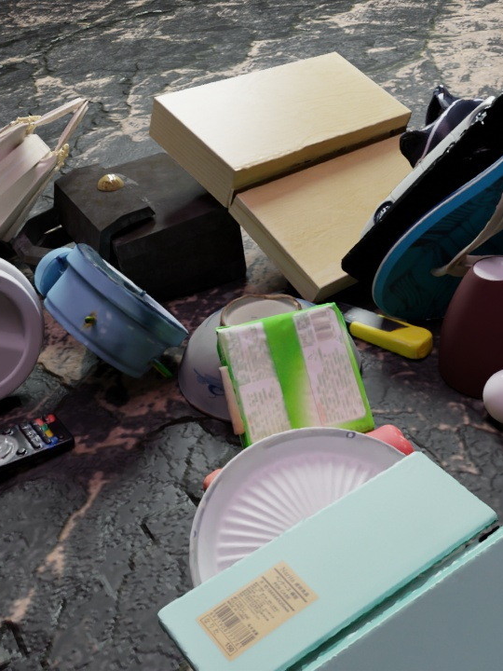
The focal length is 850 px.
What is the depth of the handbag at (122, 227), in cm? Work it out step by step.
Opposite edges: (53, 184), (246, 269)
Physical size: about 21.2 cm
Apparent size = sqrt((246 - 53)^2 + (269 - 184)^2) = 211 px
Depth = focal length * physical size / apparent size = 850 * 21.2 / 211 = 85.4 cm
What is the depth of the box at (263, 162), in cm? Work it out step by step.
Opposite edges: (164, 94), (348, 286)
Physical size: about 26.1 cm
Apparent size = sqrt((348 - 164)^2 + (286 - 94)^2) = 266 px
Depth = focal length * physical size / apparent size = 850 * 26.1 / 266 = 83.4 cm
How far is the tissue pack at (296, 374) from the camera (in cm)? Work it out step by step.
Opposite edges: (225, 387), (356, 358)
Physical size: about 9.7 cm
Apparent size = sqrt((356 - 225)^2 + (387 - 358)^2) = 134 px
Depth = focal length * physical size / apparent size = 850 * 9.7 / 134 = 61.5 cm
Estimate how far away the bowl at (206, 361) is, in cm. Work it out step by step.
Opposite edges: (285, 293), (200, 411)
Physical size: about 11.8 cm
Apparent size = sqrt((285 - 200)^2 + (411 - 293)^2) = 145 px
Depth = focal length * physical size / apparent size = 850 * 11.8 / 145 = 69.2 cm
